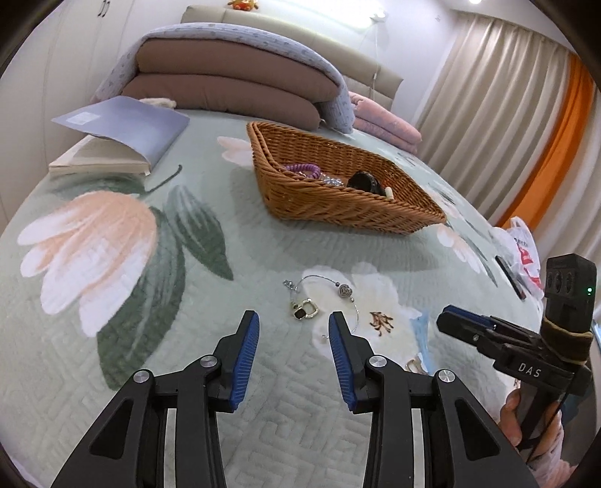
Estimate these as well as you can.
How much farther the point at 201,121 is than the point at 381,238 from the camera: 13 cm.
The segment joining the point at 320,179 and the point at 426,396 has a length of 27 cm.
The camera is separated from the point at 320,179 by 29 cm.
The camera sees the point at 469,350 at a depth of 20 cm.
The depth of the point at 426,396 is 6 cm.
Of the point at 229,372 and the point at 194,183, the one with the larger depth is the point at 194,183.
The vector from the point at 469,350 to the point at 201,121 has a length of 63 cm.
